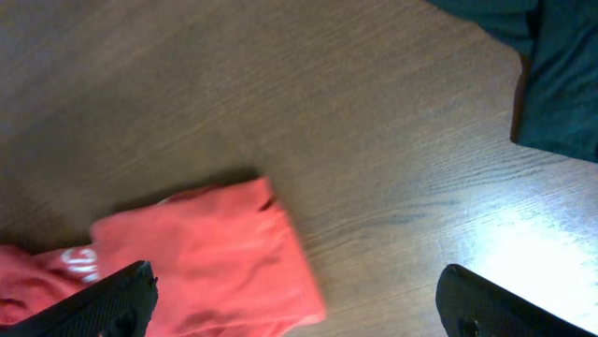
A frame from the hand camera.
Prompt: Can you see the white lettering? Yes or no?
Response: no

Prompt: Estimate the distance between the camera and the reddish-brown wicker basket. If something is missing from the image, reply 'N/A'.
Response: N/A

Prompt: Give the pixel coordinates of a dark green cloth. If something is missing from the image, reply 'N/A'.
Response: 551,75

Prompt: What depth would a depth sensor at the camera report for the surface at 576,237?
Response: 281 millimeters

